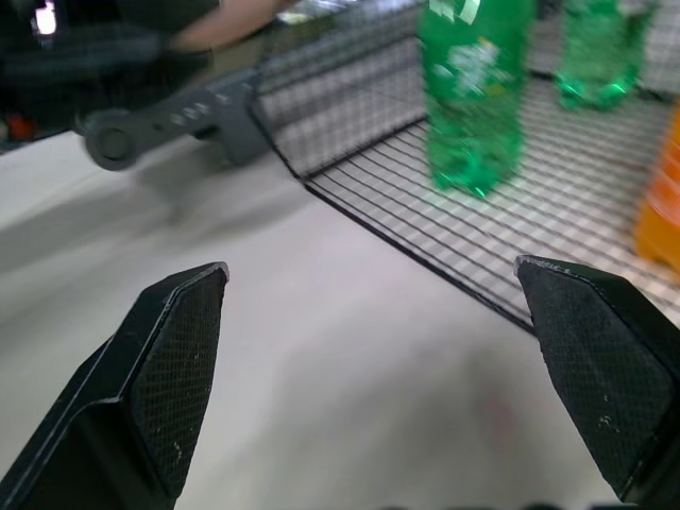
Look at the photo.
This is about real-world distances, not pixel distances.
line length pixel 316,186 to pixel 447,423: 21.0 cm
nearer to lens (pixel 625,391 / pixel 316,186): pixel 625,391
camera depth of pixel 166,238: 30.3 cm
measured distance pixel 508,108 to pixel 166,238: 24.3 cm
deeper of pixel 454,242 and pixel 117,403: pixel 454,242
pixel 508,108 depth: 24.7 cm
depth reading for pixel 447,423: 16.0 cm
